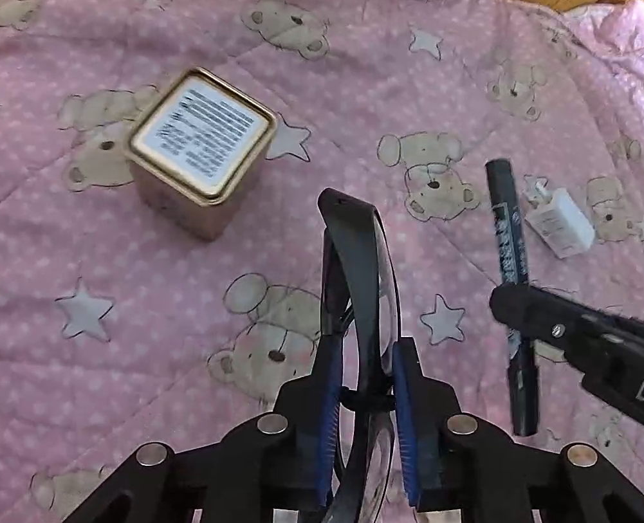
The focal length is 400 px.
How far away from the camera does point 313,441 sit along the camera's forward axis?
76mm

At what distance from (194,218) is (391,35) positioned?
17.3cm

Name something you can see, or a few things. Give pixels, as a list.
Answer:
- glasses (359, 325)

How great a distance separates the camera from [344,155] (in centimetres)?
20.3

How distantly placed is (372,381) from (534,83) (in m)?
0.28

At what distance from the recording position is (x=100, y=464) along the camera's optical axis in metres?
0.14

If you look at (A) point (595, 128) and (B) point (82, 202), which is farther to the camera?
(A) point (595, 128)

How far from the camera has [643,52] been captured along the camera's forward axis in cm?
25.0

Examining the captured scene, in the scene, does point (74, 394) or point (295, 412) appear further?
point (74, 394)

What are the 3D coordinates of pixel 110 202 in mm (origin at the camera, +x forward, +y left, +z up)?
(163, 98, 26)

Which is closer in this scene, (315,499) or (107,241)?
(315,499)

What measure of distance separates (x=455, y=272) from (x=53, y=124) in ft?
0.75

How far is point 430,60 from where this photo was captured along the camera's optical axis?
0.755ft

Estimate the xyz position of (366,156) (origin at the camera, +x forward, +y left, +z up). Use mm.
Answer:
(207, -23, 56)

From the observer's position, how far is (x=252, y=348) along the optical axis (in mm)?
172

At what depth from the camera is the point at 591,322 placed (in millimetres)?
119

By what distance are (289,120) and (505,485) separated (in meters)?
0.19

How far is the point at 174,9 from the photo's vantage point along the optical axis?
7.12 inches
